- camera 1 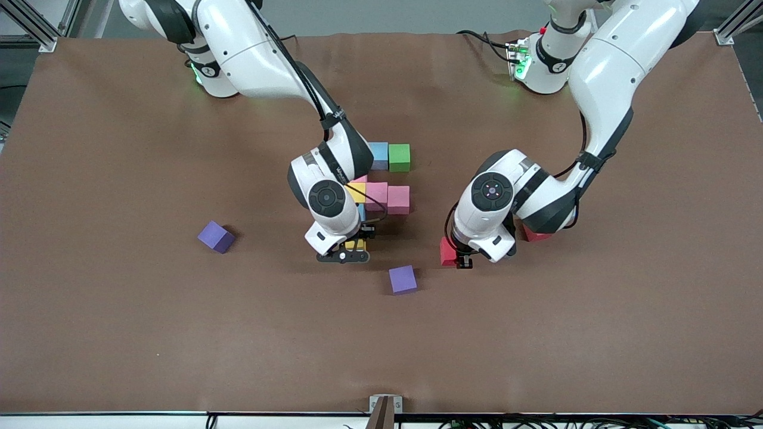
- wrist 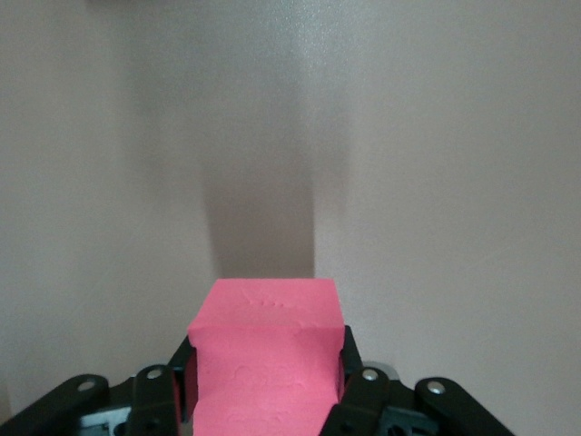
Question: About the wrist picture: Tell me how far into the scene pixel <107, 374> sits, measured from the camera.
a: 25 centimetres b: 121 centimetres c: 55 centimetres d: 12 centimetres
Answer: a

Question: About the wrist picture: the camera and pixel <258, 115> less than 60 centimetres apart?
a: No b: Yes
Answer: b

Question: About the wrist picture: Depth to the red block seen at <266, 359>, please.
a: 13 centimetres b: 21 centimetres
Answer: a

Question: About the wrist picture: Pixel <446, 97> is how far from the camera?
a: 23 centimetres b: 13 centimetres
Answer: a

